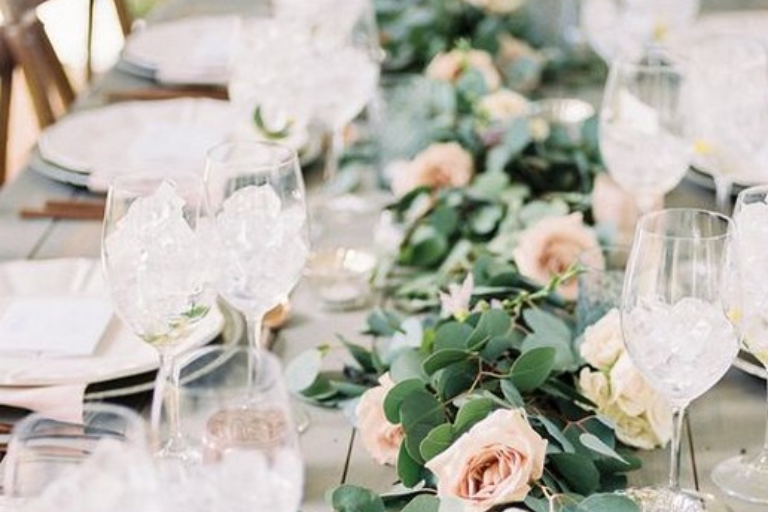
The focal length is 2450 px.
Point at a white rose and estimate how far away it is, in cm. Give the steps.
Pixel: (491, 462)
Edges: (438, 491), (539, 436)
Size in pixels = sqrt((539 - 438)^2 + (491 - 436)^2) = 115 px
True size: about 7.5 cm
Depth = focal length * true size / size in pixels = 2450 * 7.5 / 115 = 159.8 cm
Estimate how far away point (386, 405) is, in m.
1.693
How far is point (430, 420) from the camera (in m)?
1.675
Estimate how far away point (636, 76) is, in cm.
209.2
